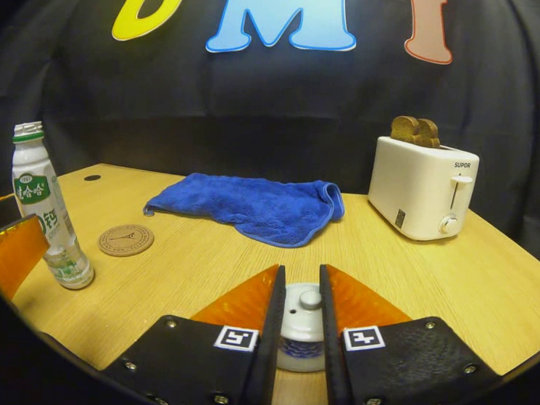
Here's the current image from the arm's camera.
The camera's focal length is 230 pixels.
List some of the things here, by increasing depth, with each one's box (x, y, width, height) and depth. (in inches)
white round device: [277, 283, 48, 89]; 4.8 in
round wooden coaster: [98, 224, 56, 33]; 9.7 in
white toaster: [367, 136, 112, 104]; 11.5 in
blue towel: [144, 173, 200, 75]; 14.3 in

